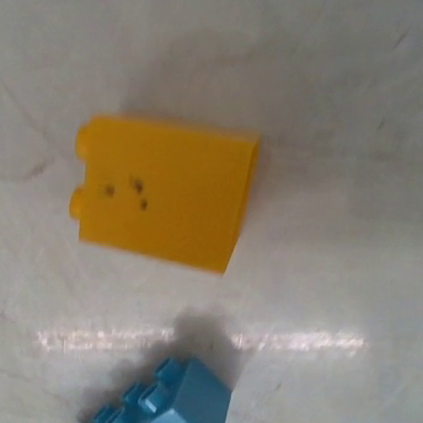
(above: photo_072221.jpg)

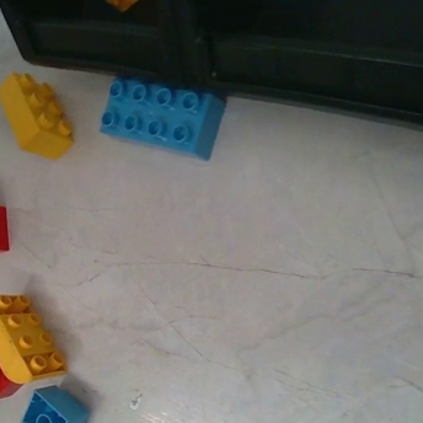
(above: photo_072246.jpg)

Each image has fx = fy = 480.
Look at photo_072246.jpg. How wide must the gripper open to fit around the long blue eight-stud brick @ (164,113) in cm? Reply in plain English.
In reality, the long blue eight-stud brick @ (164,113) is 3 centimetres wide.

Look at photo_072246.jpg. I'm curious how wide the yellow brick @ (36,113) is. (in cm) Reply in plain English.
From the image, the width of the yellow brick @ (36,113) is estimated at 3 centimetres.

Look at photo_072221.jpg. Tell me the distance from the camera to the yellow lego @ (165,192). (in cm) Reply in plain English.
The yellow lego @ (165,192) is at a depth of 11 centimetres.

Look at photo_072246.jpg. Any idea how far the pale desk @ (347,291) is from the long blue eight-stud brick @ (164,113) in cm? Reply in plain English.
From the pale desk @ (347,291) to the long blue eight-stud brick @ (164,113) it is 13 centimetres.

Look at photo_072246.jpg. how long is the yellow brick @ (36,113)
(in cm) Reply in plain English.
End to end, the yellow brick @ (36,113) spans about 6 centimetres.

